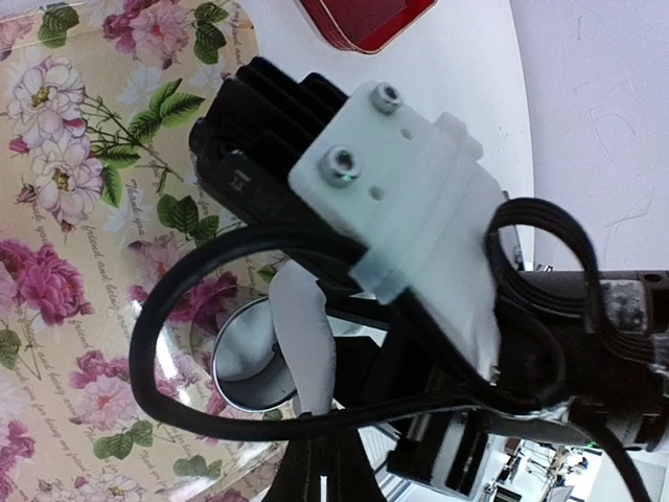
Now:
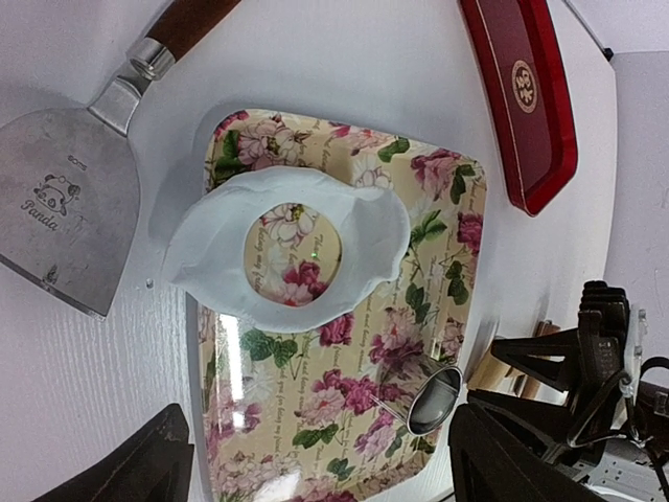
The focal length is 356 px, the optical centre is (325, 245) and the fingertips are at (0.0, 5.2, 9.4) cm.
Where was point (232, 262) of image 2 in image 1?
out of view
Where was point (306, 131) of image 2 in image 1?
out of view
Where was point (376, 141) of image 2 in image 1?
[20, 26]
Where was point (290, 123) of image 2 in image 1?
out of view
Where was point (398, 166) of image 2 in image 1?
[82, 44]
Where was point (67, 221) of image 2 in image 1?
out of view
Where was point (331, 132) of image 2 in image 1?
out of view
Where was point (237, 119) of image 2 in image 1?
out of view
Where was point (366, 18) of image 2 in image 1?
out of view
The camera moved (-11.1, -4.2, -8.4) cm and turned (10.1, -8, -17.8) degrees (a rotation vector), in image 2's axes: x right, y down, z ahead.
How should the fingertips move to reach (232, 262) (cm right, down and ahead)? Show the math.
In image 1: out of view, so can't triangulate
Estimated depth ≈ 16.3 cm
Right of the camera = (x - centre x) × depth / focal length = (232 - 325) × 16.3 / 356 = -4.3 cm
Down from the camera = (y - centre y) × depth / focal length = (262 - 245) × 16.3 / 356 = 0.8 cm
From the fingertips = (right, down, depth) - fingertips = (-4.3, 0.8, 16.3) - (0.0, 5.2, 9.4) = (-4.3, -4.4, 6.9) cm
Between the fingers? no
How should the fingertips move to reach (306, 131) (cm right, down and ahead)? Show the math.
In image 1: out of view, so can't triangulate
Estimated depth ≈ 18.3 cm
Right of the camera ≈ -1.0 cm
Down from the camera ≈ -6.1 cm
From the fingertips = (right, down, depth) - fingertips = (-1.0, -6.1, 18.3) - (0.0, 5.2, 9.4) = (-1.0, -11.3, 8.9) cm
Between the fingers? no
